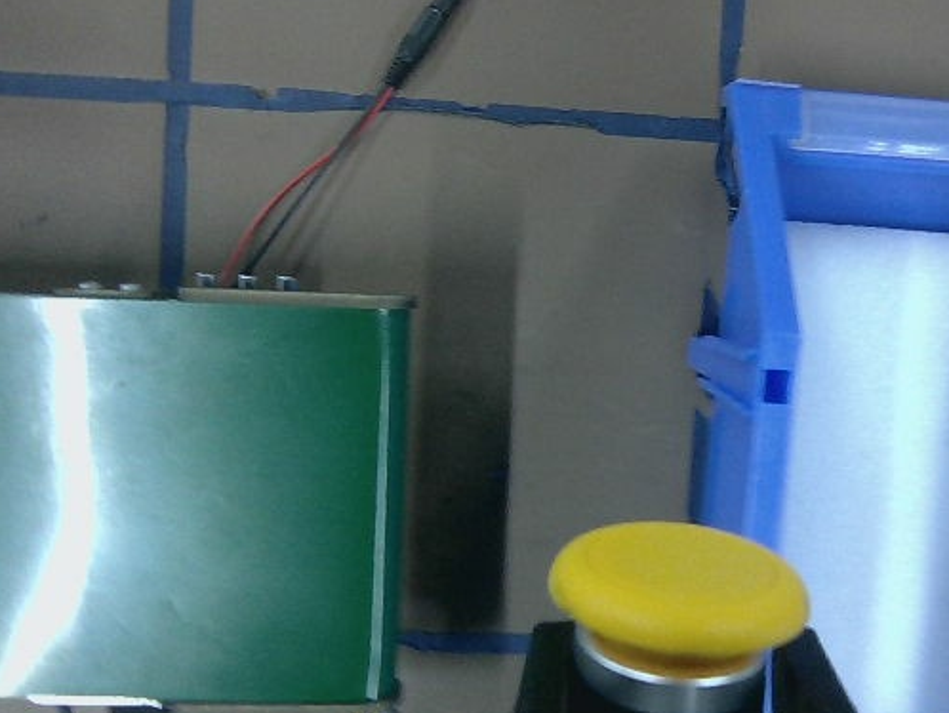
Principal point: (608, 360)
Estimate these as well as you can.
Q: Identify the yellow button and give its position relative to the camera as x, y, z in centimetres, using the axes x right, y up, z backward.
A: [1.0, -3.7, -13.8]
